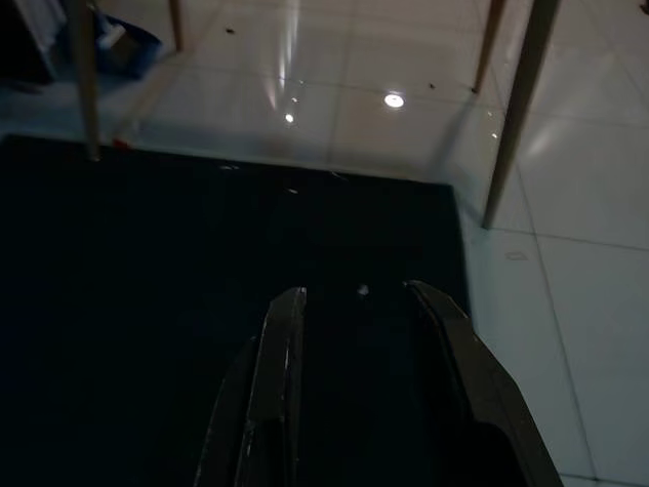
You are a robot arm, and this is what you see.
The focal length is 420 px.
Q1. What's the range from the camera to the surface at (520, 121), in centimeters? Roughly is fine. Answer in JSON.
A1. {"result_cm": 83}

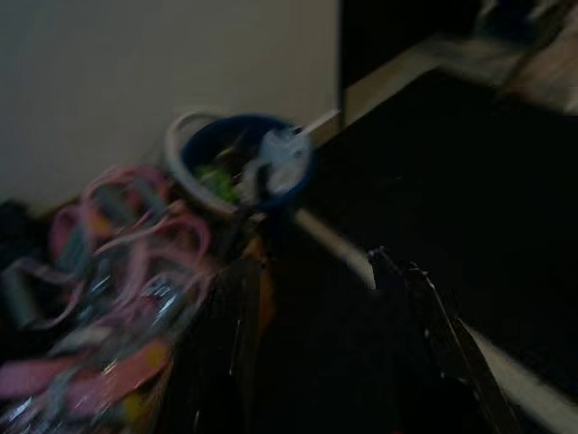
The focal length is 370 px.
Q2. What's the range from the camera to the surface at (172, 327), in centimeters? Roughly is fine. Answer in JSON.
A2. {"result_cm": 55}

